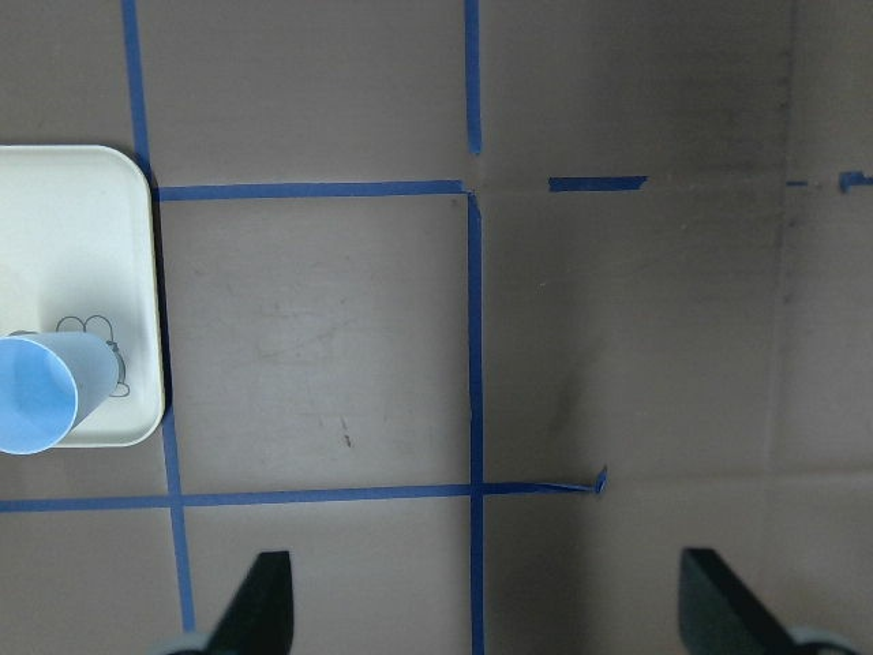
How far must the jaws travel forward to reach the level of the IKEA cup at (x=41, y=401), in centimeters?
29.1 centimeters
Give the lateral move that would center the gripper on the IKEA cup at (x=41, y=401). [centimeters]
left by 29.9 centimeters
